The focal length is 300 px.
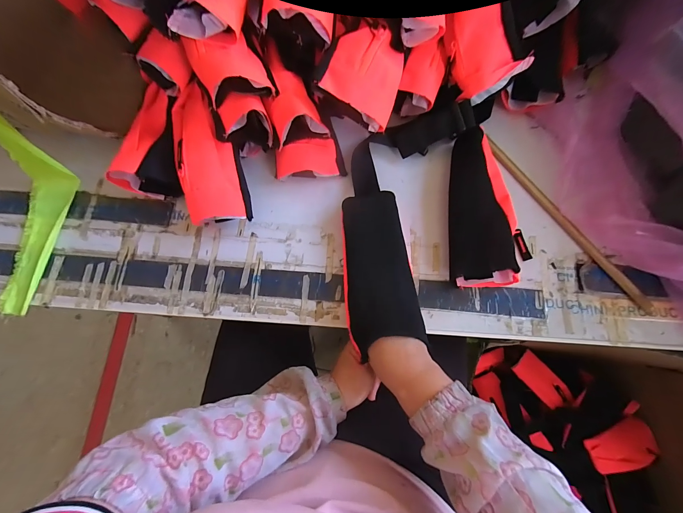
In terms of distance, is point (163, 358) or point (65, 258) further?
point (163, 358)

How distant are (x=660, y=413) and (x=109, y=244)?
1.283 metres

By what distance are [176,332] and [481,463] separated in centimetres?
116.6

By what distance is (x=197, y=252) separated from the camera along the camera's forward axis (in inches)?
17.48

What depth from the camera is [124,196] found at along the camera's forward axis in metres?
0.466

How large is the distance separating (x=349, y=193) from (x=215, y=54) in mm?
239

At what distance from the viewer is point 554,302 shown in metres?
0.408

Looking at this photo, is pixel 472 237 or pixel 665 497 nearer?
pixel 472 237

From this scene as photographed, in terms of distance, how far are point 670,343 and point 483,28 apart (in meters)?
0.474

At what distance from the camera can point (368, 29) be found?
368 mm

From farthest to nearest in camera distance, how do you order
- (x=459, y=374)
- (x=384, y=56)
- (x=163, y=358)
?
(x=163, y=358), (x=459, y=374), (x=384, y=56)

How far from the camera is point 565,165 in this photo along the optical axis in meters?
0.431

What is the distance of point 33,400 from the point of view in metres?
1.145

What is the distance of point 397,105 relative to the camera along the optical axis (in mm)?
478

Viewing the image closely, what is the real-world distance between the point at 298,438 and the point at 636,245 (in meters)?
0.479

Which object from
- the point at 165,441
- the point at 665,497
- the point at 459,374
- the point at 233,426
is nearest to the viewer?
the point at 165,441

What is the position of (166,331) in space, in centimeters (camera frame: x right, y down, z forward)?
(-65.7, 28.3, 112.7)

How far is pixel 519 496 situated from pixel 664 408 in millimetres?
881

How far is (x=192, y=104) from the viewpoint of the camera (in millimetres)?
434

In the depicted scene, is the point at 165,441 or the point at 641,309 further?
the point at 641,309

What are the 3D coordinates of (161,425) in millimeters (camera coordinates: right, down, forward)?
(-169, 159, 282)

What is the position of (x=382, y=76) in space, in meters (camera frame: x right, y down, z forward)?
(0.052, -0.229, 0.381)

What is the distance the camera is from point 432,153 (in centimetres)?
47.7
